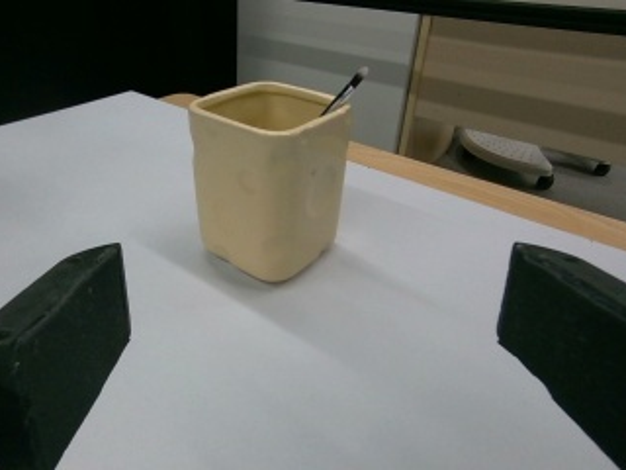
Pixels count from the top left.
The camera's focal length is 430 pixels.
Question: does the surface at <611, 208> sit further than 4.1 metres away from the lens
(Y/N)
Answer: N

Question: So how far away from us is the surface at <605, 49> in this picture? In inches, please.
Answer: 44.7 inches, roughly.

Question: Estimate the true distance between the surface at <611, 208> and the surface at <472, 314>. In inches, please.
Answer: Estimated: 69.1 inches.

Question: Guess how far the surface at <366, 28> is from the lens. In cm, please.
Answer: Maybe 141.1 centimetres.

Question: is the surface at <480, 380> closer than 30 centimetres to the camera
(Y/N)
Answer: Y

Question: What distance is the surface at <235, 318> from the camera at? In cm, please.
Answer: 25.8 centimetres from the camera.

